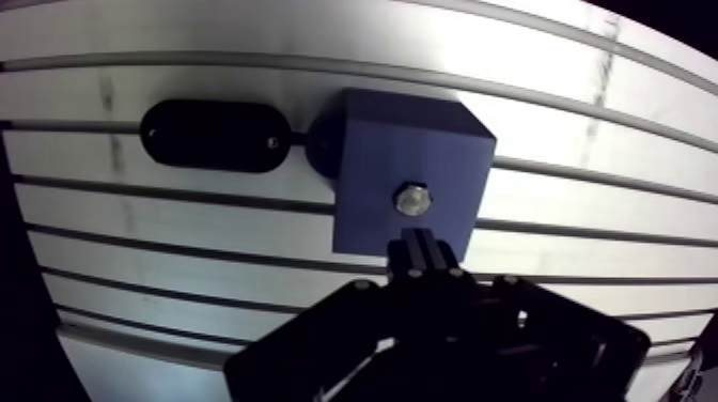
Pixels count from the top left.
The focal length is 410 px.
The width of the black oval holder is 4.4 cm.
The segment joining the black oval holder located at (x=214, y=135) and the blue block located at (x=374, y=160) has a length of 11.1 cm.
